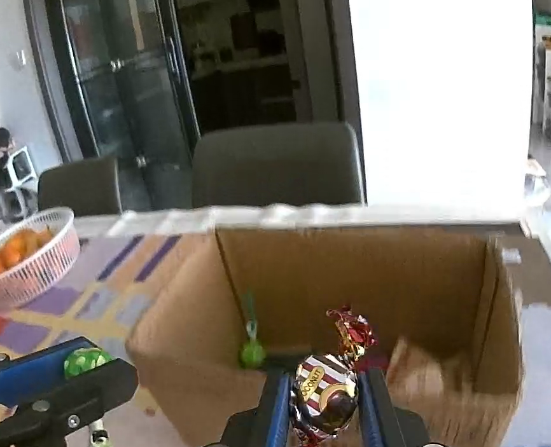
<question>Could you work out the distance between pixel (x=50, y=61) and pixel (x=123, y=151), in metres? Number only.</question>
<answer>0.66</answer>
<question>Find the distance between pixel (x=167, y=359) and the camera. [metres] Number only.</question>
<answer>0.21</answer>
<question>Give the depth of pixel (x=210, y=212) relative to the camera. [metres] Number only.</question>
<answer>0.74</answer>
<question>which one is more distant pixel (x=123, y=151) or pixel (x=461, y=190)</question>
<answer>pixel (x=123, y=151)</answer>
